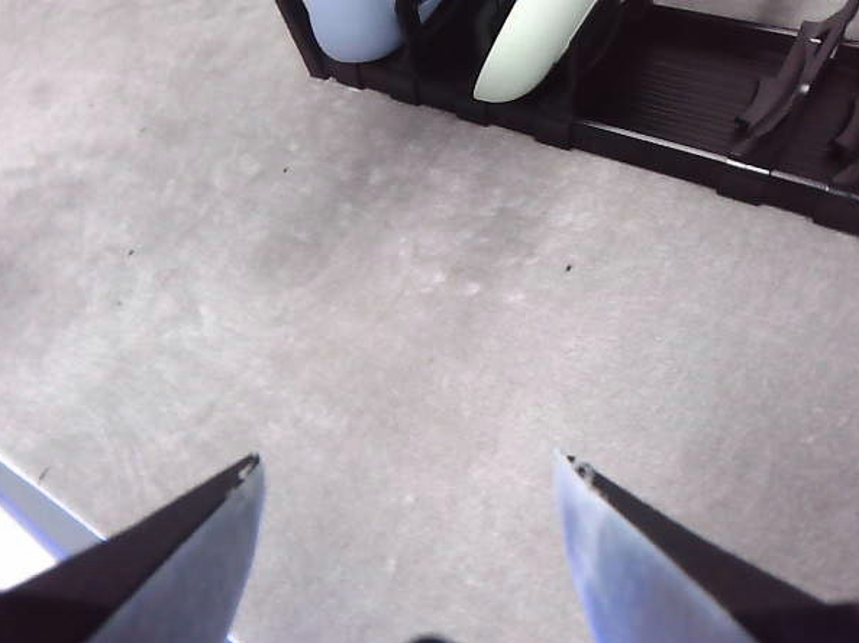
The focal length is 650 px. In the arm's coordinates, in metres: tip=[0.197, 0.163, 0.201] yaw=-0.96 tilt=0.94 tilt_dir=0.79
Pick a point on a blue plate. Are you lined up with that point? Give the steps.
Blue plate: pixel (354, 26)
Going straight down, the gripper lands at: (514, 621)
Offset right in the picture: about -0.066 m
Offset up in the picture: about 0.322 m
Picture right, in the arm's axes = (cos(yaw), sin(yaw)) = (cos(-0.96), sin(-0.96)) = (0.574, -0.819)
Picture up, in the arm's axes = (-sin(yaw), cos(yaw)) = (0.819, 0.574)
Move = offset right * picture right + offset up * picture up = -0.066 * (0.574, -0.819) + 0.322 * (0.819, 0.574) = (0.226, 0.239) m
New position = tip + move = (0.197, 0.163) + (0.226, 0.239) = (0.423, 0.402) m
Length of the move = sqrt(0.226^2 + 0.239^2) = 0.329 m
Lined up (within 0.02 m)? 0.329 >= 0.02, so no
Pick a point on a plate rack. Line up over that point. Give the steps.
Plate rack: pixel (700, 109)
Going straight down, the gripper lands at: (514, 621)
Offset right in the picture: about 0.131 m
Offset up in the picture: about 0.277 m
Picture right, in the arm's axes = (cos(yaw), sin(yaw)) = (cos(-0.96), sin(-0.96)) = (0.574, -0.819)
Picture up, in the arm's axes = (-sin(yaw), cos(yaw)) = (0.819, 0.574)
Move = offset right * picture right + offset up * picture up = 0.131 * (0.574, -0.819) + 0.277 * (0.819, 0.574) = (0.302, 0.052) m
New position = tip + move = (0.197, 0.163) + (0.302, 0.052) = (0.499, 0.215) m
Length of the move = sqrt(0.302^2 + 0.052^2) = 0.306 m
Already lined up (within 0.02 m)? 0.306 >= 0.02, so no
